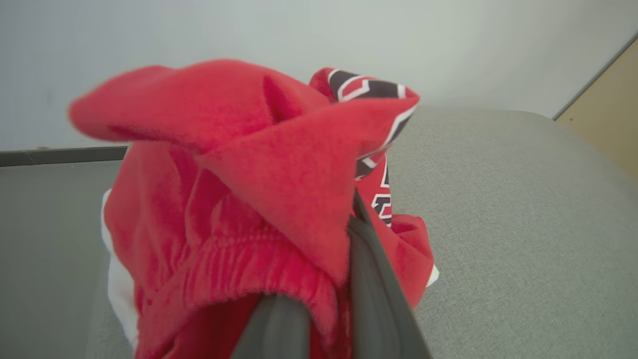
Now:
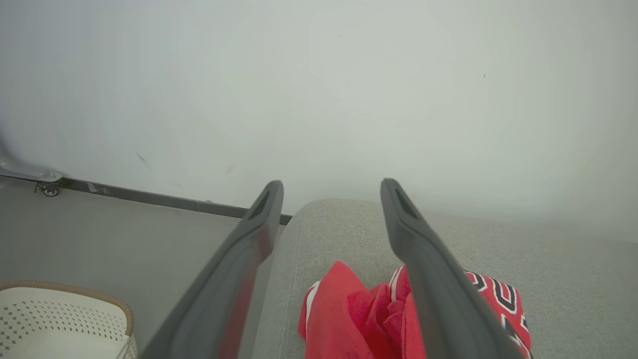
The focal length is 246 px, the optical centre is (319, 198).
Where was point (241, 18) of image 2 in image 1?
out of view
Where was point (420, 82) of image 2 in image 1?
out of view
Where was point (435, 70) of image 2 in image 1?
out of view
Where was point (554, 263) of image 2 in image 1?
[460, 145]
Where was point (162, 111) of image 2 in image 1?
out of view
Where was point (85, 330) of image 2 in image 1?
out of view
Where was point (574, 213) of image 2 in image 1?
[474, 99]
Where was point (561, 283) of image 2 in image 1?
[468, 162]
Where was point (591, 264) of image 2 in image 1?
[493, 139]
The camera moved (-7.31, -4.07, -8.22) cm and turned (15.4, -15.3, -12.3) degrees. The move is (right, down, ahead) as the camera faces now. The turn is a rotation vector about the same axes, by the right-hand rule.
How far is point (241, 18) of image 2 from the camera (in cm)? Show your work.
In image 1: out of view, so can't triangulate
Depth ≈ 56.1 cm
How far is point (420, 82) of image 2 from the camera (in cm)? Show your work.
In image 1: out of view, so can't triangulate
Depth ≈ 61.9 cm
